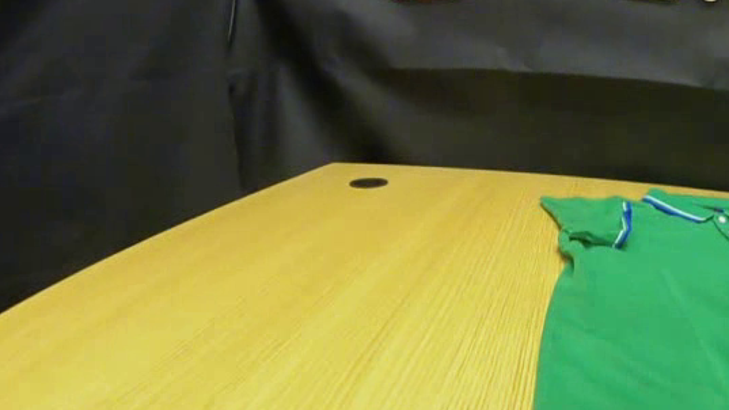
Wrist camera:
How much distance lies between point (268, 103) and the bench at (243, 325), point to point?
63.4 cm
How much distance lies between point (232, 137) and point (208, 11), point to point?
29.7 cm
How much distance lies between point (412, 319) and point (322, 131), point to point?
59.3 cm
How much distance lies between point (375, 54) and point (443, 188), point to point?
31.9 cm
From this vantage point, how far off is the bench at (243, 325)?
29.0 cm
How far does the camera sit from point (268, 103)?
83.2 cm
